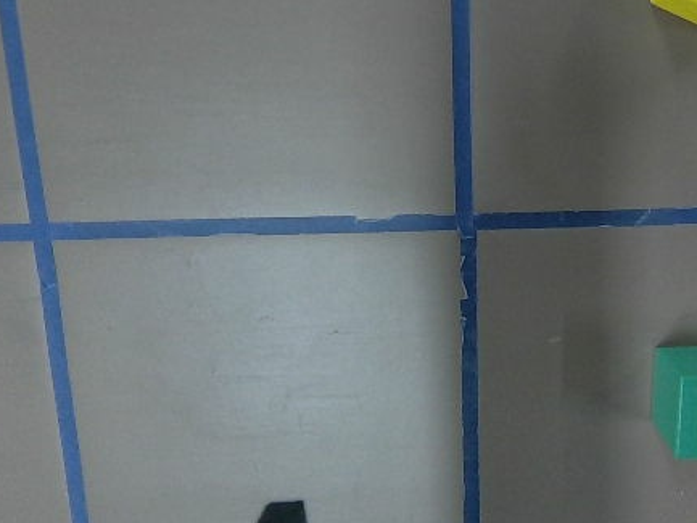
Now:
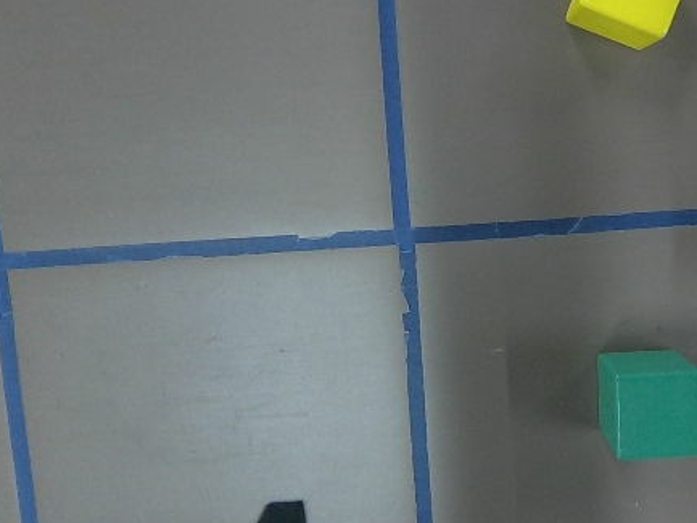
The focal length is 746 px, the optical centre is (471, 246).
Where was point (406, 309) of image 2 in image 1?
[464, 296]
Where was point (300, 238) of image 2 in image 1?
[358, 220]
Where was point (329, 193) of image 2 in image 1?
[390, 175]
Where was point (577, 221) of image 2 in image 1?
[645, 213]
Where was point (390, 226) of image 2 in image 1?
[452, 210]
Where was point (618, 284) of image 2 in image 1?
[682, 278]
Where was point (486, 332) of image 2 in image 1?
[544, 321]
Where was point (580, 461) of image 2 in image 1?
[629, 450]
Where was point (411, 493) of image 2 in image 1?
[459, 475]
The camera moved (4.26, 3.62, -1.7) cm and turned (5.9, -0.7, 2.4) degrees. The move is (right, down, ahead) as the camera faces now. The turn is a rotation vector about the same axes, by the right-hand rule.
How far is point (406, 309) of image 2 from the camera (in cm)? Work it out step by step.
Match in image 1: (464, 296)
Lens distortion: small
Without the rotation = (464, 296) rotated by (-5.9, 0.7, -2.4) degrees = (477, 374)
Parallax in x = 477 − 406 = 71 px
Pixels from centre = 477 − 471 = 6 px
Depth = (focal length × move right − pixels from centre × move ahead) ÷ parallax = (746 × 4.26 − 6 × (-1.7)) ÷ 71 = (3177.96 − (-10.2)) ÷ 71 = 3188.16 ÷ 71 = 44.9 cm
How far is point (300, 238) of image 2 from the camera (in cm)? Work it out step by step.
Match in image 1: (358, 220)
Lens distortion: small
Without the rotation = (358, 220) rotated by (-5.9, 0.7, -2.4) degrees = (368, 301)
Parallax in x = 368 − 300 = 68 px
Pixels from centre = 368 − 471 = -103 px
Depth = (focal length × move right − pixels from centre × move ahead) ÷ parallax = (746 × 4.26 − (-103) × (-1.7)) ÷ 68 = (3177.96 − 175.1) ÷ 68 = 3002.86 ÷ 68 = 44.2 cm
